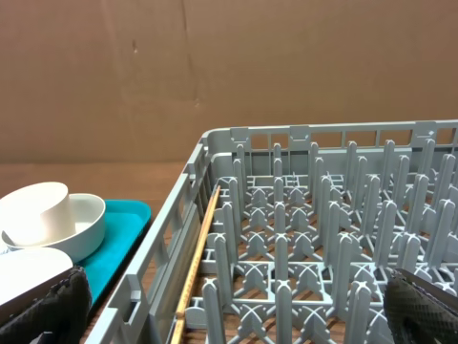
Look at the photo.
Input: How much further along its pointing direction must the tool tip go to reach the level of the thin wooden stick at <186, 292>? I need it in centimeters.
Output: About 14 cm.
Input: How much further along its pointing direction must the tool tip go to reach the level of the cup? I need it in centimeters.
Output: About 21 cm.
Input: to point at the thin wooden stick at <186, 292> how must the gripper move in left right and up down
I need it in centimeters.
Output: 5 cm left; 15 cm down.
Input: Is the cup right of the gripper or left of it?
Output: Left.
